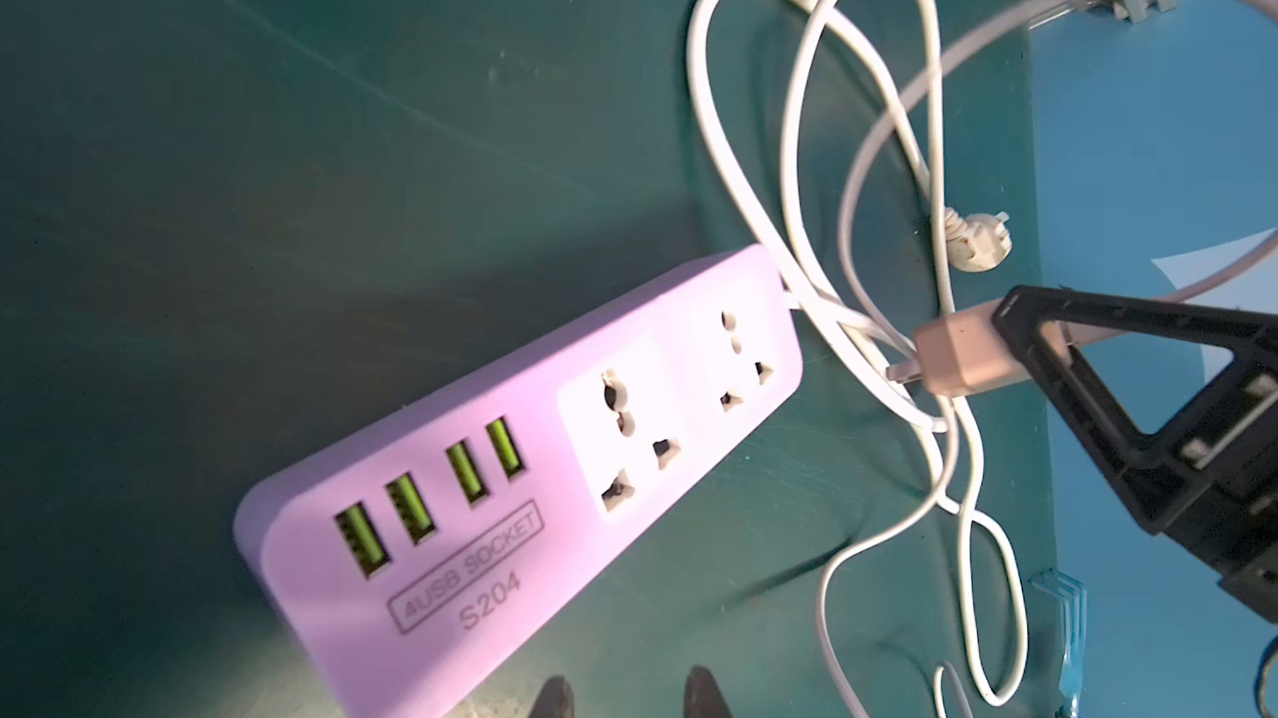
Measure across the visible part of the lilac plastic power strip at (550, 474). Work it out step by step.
Real size: about 14.8 cm
Edges: (297, 637), (791, 320)
Size in the image = sqrt((791 - 297)^2 + (637 - 320)^2) = 587 px
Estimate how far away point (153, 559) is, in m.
0.099
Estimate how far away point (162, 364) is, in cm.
10.1
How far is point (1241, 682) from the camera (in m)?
0.442
